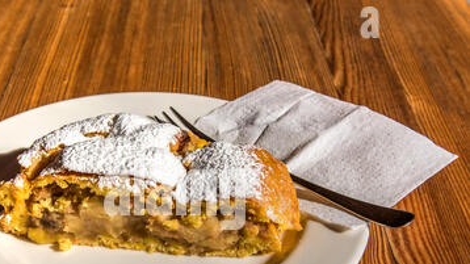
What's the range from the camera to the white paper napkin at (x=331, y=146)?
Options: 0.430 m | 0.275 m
0.430 m
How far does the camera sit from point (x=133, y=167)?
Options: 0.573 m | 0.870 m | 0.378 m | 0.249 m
0.378 m
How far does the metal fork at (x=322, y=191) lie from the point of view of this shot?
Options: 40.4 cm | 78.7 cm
40.4 cm
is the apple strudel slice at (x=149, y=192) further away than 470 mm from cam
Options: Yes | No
No
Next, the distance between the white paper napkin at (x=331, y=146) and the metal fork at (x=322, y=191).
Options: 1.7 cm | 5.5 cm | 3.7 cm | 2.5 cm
3.7 cm
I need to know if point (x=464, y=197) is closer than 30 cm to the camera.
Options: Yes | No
No
